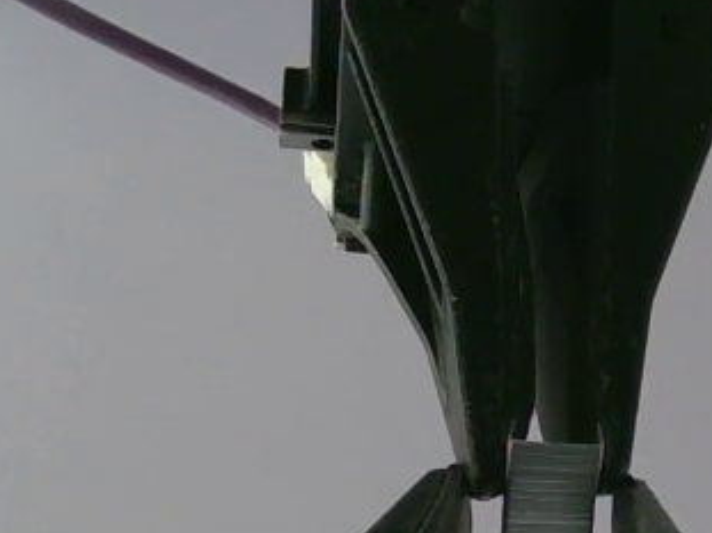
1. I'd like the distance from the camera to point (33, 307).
It's roughly 0.871 m from the lens.
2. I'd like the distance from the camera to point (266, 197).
It's roughly 0.832 m from the lens.
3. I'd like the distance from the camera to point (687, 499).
It's roughly 0.627 m from the lens.
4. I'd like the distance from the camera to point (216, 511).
It's roughly 0.755 m from the lens.
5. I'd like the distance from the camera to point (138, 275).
It's roughly 0.847 m from the lens.
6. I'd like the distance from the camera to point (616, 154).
It's roughly 0.148 m from the lens.
